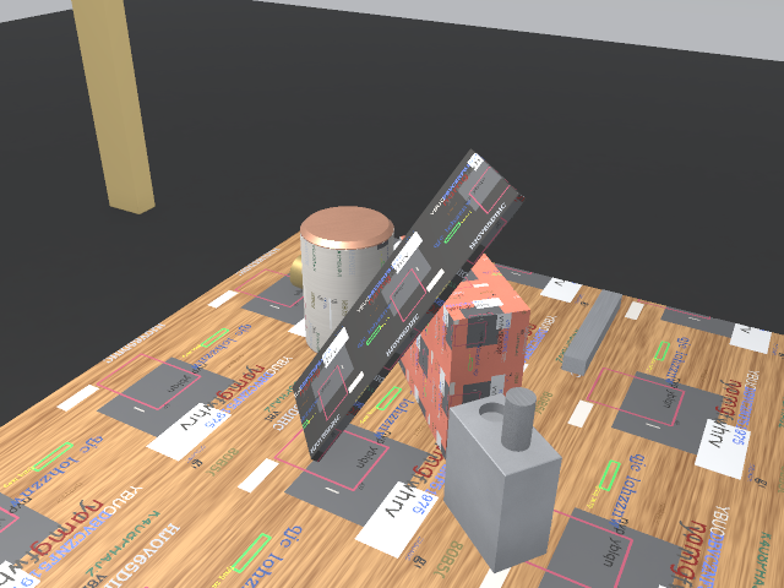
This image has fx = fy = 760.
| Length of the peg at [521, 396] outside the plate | 32 millimetres |
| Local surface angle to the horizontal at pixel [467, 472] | 90 degrees |
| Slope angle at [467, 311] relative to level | 1 degree |
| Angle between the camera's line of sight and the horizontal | 30 degrees |
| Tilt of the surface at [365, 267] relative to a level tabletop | 90 degrees |
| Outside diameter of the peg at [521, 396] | 17 millimetres |
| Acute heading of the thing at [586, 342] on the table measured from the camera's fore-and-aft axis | 28 degrees |
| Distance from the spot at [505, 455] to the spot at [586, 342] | 237 millimetres |
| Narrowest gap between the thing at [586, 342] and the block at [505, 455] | 149 millimetres |
